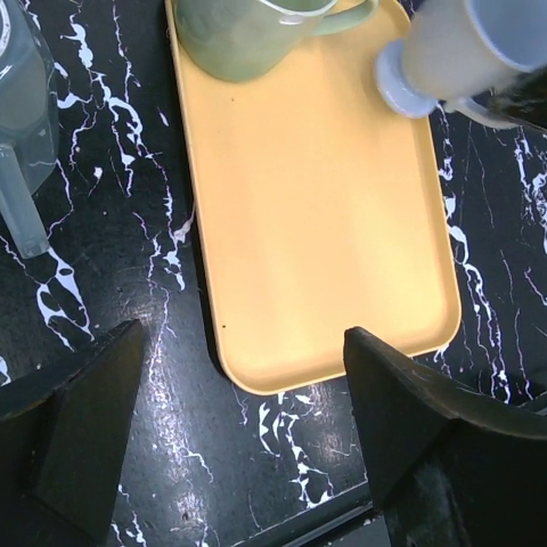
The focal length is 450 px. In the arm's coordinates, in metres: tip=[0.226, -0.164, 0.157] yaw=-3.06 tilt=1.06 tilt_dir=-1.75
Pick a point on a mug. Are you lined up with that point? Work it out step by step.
Mug: pixel (235, 39)
Where the gripper would land if lowered straight down: (151, 335)
Gap right in the picture ≈ 0.032 m
Gap up in the picture ≈ 0.179 m
Picture right, in the arm's axes = (cos(yaw), sin(yaw)) = (cos(-3.06), sin(-3.06)) = (-0.997, -0.082)
Picture up, in the arm's axes = (-sin(yaw), cos(yaw)) = (0.082, -0.997)
Move = gap right × picture right + gap up × picture up = 0.032 × (-0.997, -0.082) + 0.179 × (0.082, -0.997) = (-0.017, -0.181) m
New position = tip + move = (0.226, -0.164) + (-0.017, -0.181) = (0.209, -0.345) m
Distance to move = √((-0.017)² + (-0.181)²) = 0.182 m
Lined up (within 0.02 m)? 0.182 ≥ 0.02, so no
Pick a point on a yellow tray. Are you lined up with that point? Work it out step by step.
Yellow tray: pixel (319, 196)
Where the gripper would land if lowered straight down: (151, 335)
Gap right in the picture ≈ 0.124 m
Gap up in the picture ≈ 0.108 m
Picture right, in the arm's axes = (cos(yaw), sin(yaw)) = (cos(-3.06), sin(-3.06)) = (-0.997, -0.082)
Picture up, in the arm's axes = (-sin(yaw), cos(yaw)) = (0.082, -0.997)
Move = gap right × picture right + gap up × picture up = 0.124 × (-0.997, -0.082) + 0.108 × (0.082, -0.997) = (-0.115, -0.118) m
New position = tip + move = (0.226, -0.164) + (-0.115, -0.118) = (0.111, -0.282) m
Distance to move = √((-0.115)² + (-0.118)²) = 0.165 m
Lined up (within 0.02 m)? 0.165 ≥ 0.02, so no
